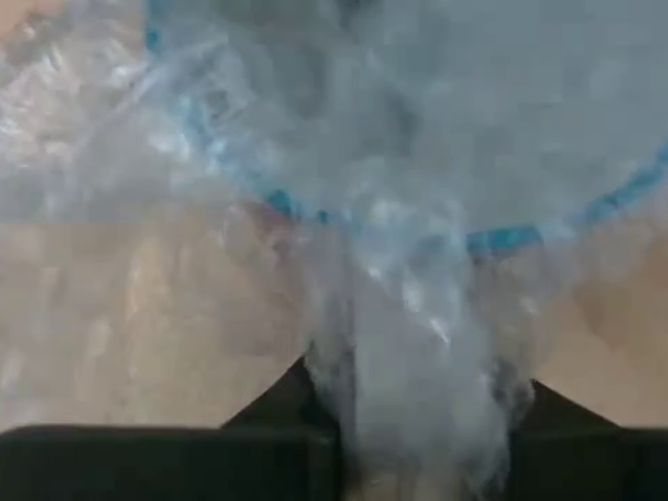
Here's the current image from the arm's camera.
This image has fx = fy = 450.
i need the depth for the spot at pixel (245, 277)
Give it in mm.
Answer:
The depth is 159 mm.
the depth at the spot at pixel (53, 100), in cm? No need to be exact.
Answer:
20 cm or so.
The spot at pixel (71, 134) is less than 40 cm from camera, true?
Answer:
yes
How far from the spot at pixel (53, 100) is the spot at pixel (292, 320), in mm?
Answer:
They're about 151 mm apart.
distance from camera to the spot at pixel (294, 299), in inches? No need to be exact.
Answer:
Close to 6 in.
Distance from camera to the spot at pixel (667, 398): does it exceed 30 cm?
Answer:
no
